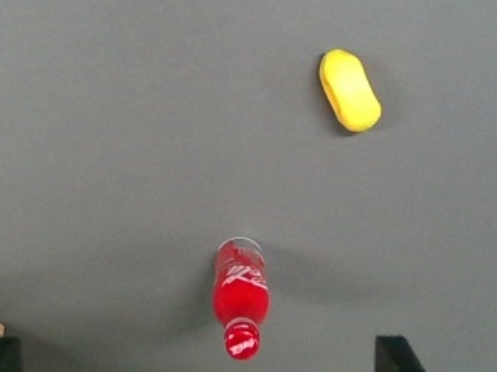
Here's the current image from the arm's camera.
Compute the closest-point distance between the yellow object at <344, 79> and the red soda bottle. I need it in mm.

About 155 mm.

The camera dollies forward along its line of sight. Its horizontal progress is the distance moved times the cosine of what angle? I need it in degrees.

About 76°.

